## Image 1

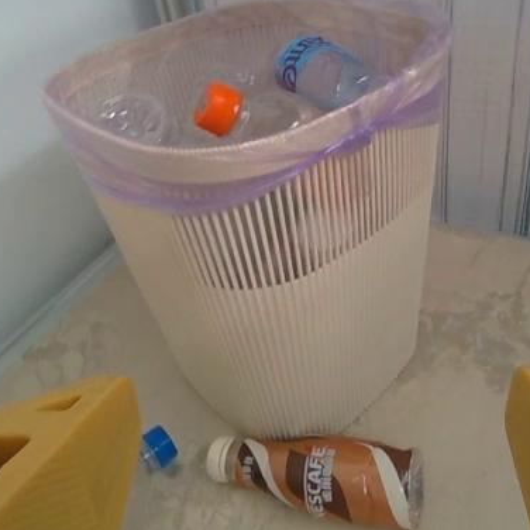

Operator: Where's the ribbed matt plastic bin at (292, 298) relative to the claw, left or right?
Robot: left
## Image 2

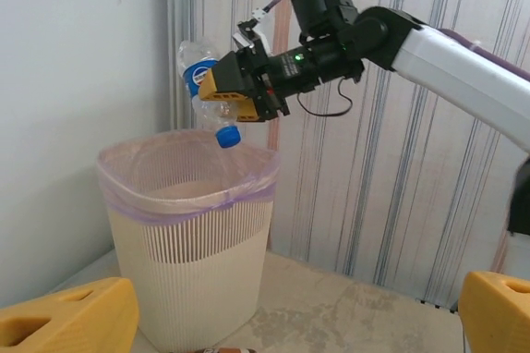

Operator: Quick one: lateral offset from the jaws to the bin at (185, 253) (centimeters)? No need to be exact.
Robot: left by 15
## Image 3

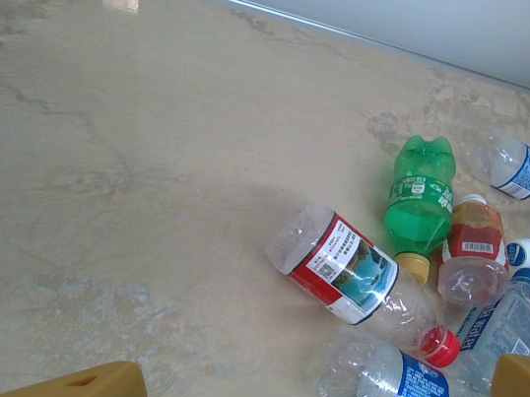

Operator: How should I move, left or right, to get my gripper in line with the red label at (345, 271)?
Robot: right
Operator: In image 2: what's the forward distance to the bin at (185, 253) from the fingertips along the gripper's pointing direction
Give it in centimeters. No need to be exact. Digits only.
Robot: 31
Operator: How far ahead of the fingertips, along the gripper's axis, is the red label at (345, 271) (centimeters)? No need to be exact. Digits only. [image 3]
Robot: 16
